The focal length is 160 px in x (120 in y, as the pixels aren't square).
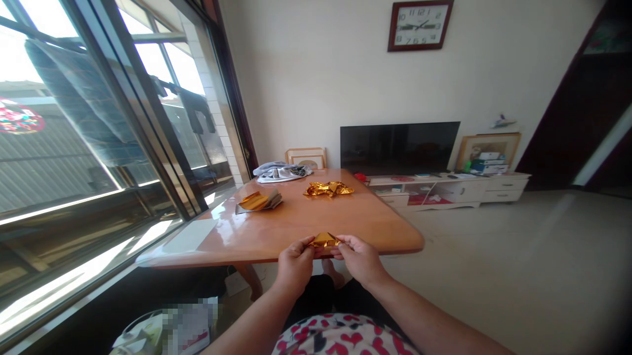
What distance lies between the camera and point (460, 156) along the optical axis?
2.04 m

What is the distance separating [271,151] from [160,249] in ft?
4.81

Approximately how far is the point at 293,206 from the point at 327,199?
18.3cm

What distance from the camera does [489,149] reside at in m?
2.01

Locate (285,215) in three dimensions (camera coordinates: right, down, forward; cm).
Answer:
(-13.0, 17.7, 63.4)

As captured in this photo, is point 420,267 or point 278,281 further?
point 420,267

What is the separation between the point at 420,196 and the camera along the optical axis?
2.04 meters

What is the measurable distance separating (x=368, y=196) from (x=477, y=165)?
2.15 meters

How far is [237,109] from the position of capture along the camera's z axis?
1465 mm

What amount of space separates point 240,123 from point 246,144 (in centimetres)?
26.2

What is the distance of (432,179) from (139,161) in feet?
10.72

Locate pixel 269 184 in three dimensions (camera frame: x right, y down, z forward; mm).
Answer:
(-397, 32, 1314)

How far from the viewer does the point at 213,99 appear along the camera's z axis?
4.699ft

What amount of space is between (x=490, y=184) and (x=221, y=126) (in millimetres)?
3128

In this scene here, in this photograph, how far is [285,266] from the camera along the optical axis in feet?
1.00

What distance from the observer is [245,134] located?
1580 mm

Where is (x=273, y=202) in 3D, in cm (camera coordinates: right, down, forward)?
(-19.2, 11.7, 68.9)

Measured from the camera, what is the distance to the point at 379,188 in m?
1.77

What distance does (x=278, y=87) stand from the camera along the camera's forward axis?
4.840ft
